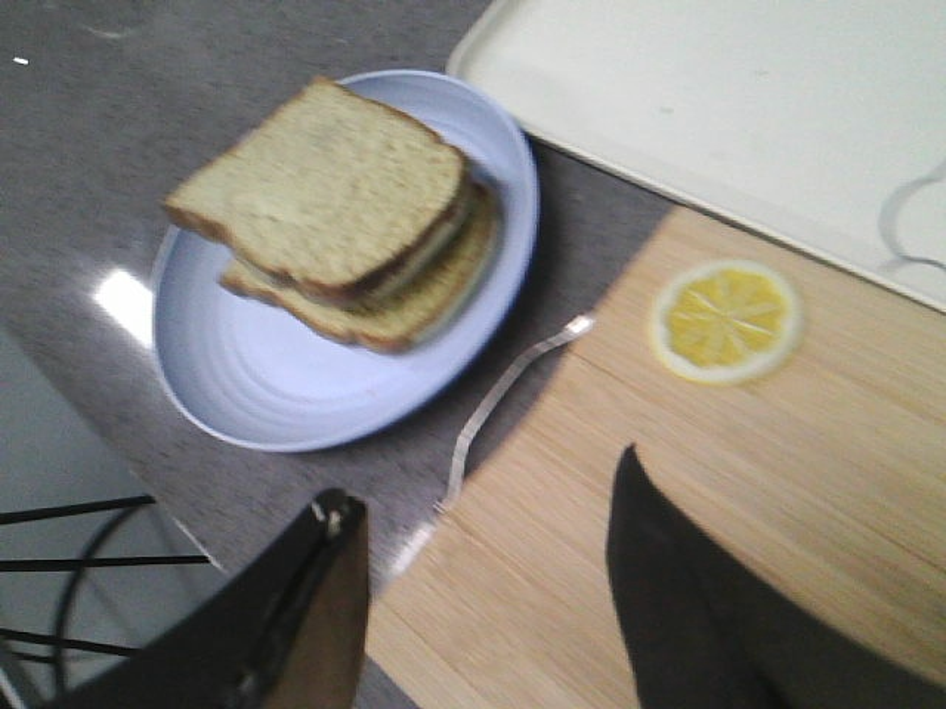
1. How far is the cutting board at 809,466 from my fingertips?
19.8 cm
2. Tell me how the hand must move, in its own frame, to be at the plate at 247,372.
12.6 cm to the left, then 8.8 cm down, then 27.0 cm forward
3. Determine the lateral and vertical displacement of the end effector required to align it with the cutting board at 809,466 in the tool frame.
12.2 cm to the right, then 6.8 cm down
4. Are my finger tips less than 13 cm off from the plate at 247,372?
No
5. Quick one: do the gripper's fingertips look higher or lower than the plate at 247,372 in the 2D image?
Lower
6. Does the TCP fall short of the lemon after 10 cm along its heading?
Yes
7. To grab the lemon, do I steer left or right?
Right
